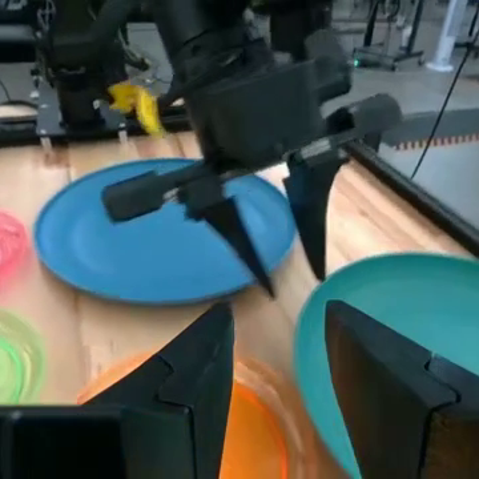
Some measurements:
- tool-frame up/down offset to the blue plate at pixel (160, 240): 9.4 centimeters down
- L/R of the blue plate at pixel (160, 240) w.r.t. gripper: Left
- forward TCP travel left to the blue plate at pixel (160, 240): 30.5 centimeters
